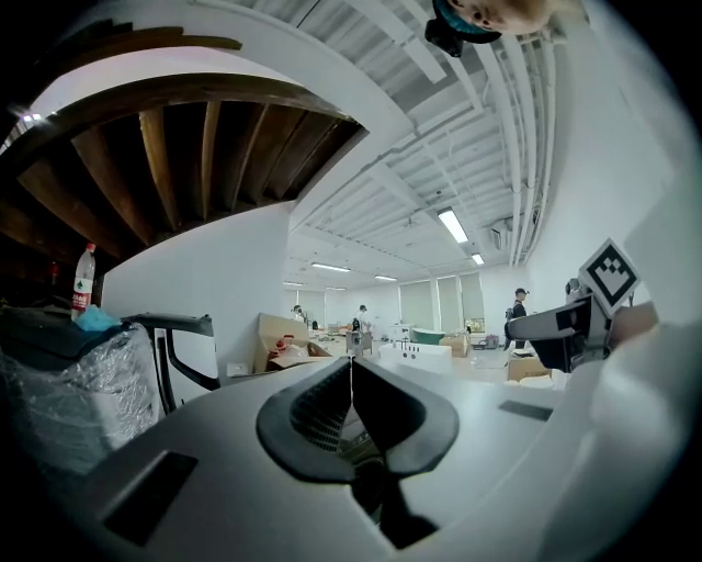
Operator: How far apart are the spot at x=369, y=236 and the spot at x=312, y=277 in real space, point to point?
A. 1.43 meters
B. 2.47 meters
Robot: B. 2.47 meters
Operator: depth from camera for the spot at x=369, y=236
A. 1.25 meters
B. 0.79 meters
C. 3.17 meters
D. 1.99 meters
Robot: C. 3.17 meters
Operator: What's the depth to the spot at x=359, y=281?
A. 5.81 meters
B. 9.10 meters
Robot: A. 5.81 meters
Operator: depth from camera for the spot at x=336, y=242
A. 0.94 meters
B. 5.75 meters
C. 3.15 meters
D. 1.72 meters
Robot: C. 3.15 meters
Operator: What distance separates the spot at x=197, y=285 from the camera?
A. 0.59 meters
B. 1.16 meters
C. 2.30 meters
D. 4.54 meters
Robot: B. 1.16 meters
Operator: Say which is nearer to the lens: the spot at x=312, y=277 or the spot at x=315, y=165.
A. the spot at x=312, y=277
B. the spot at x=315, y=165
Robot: B. the spot at x=315, y=165
